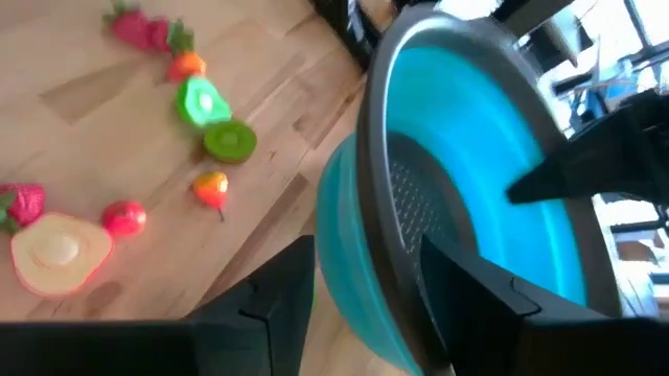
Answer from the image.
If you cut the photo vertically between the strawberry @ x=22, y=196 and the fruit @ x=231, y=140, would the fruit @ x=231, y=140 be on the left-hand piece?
No
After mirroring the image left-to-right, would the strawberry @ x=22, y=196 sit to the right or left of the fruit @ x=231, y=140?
Right
